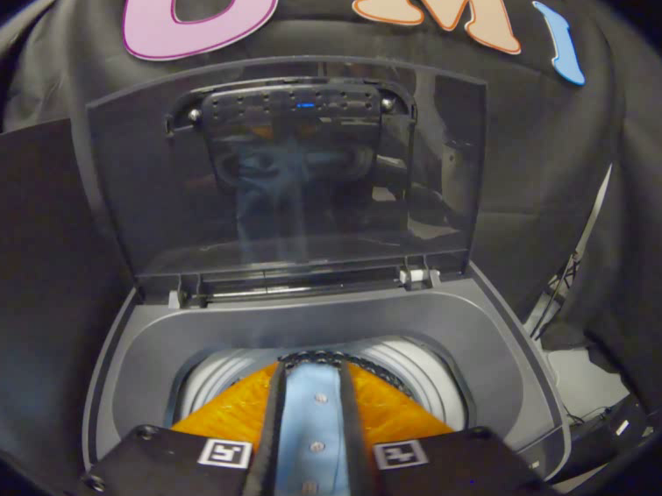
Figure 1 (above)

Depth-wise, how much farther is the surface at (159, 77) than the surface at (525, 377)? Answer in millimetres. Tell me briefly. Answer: The gap is 143 millimeters.
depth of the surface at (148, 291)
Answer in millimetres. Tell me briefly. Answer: The depth is 243 millimeters.
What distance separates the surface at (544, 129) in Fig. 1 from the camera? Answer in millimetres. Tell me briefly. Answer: Its depth is about 416 millimeters.
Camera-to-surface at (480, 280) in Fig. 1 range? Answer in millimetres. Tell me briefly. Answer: Looks like 246 millimeters.
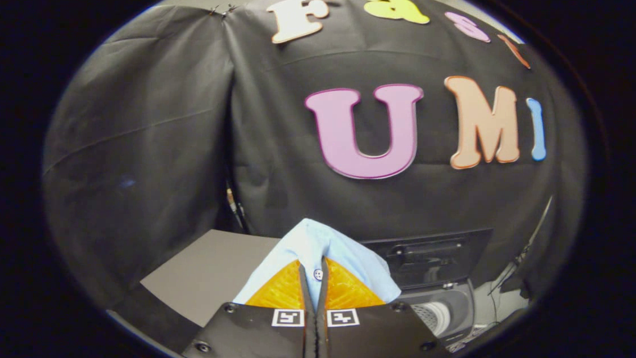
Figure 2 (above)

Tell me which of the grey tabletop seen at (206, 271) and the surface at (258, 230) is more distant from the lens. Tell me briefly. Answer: I think the surface at (258, 230).
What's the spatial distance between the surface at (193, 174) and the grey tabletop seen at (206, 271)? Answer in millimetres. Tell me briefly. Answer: Just about 280 millimeters.
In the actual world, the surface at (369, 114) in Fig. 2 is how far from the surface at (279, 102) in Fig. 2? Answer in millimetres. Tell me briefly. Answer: About 251 millimeters.
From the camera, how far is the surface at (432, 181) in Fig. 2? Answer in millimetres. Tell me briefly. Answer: Depth: 460 millimeters.
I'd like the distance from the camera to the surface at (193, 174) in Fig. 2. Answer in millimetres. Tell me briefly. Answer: Around 406 millimeters.
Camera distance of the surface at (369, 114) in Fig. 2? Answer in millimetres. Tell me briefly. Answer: I'd say 445 millimeters.
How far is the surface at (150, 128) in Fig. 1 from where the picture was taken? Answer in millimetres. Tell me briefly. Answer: It's 177 millimeters away.
